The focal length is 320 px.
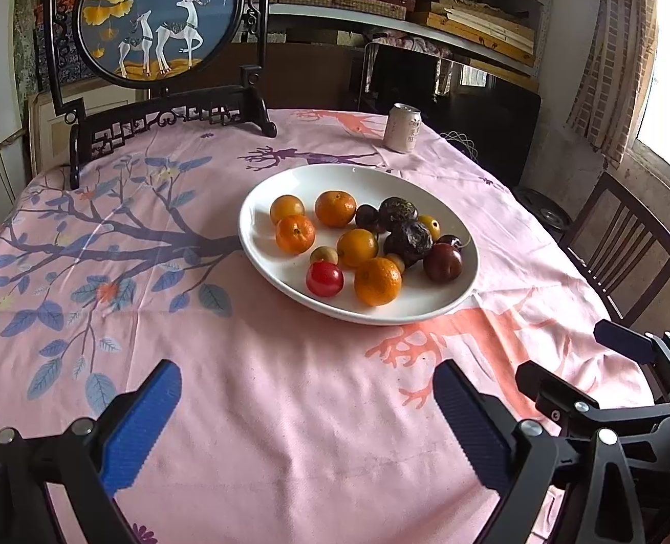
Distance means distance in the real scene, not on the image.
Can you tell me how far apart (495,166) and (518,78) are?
1.643ft

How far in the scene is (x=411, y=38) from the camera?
1101 millimetres

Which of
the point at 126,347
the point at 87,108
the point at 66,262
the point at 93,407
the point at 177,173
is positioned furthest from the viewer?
the point at 87,108

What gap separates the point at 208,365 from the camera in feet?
0.705

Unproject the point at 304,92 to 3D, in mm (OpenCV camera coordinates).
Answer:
(-108, -715, 1104)

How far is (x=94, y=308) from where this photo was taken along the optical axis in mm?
225

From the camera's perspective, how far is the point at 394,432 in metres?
0.204

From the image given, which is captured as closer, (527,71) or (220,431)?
(220,431)

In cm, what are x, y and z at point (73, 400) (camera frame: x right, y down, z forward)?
(-19.4, 9.9, 16.1)

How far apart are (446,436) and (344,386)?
8.9cm

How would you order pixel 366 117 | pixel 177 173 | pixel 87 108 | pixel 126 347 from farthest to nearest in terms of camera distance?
pixel 87 108, pixel 366 117, pixel 177 173, pixel 126 347

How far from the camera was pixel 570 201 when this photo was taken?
4.108 feet

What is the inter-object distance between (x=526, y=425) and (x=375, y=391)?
0.167m

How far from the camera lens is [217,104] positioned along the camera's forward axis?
51.4 centimetres

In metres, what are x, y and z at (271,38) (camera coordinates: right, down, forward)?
(-0.234, -0.958, 1.008)

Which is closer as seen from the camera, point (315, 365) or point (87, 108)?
point (315, 365)

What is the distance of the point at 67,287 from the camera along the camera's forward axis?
0.765 ft

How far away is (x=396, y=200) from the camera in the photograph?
325 millimetres

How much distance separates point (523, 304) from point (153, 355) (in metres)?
0.376

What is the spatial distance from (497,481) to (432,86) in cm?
140.8

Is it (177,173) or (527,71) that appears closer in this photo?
(177,173)

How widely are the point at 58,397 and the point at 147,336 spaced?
0.320ft

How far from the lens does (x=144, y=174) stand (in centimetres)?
39.7
